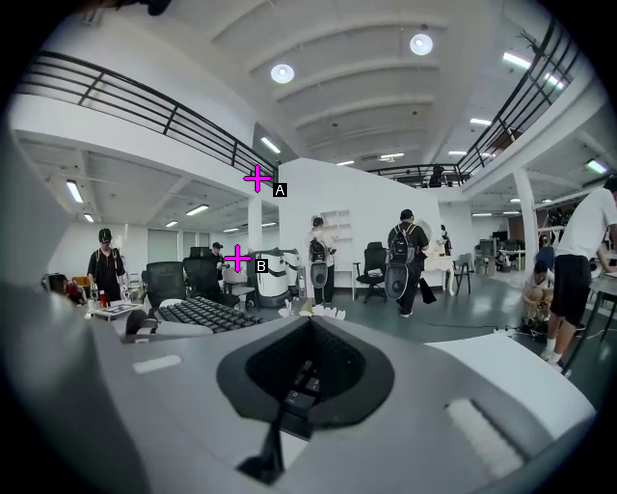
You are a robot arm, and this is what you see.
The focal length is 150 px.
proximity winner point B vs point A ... point A
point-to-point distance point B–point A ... 12 ft
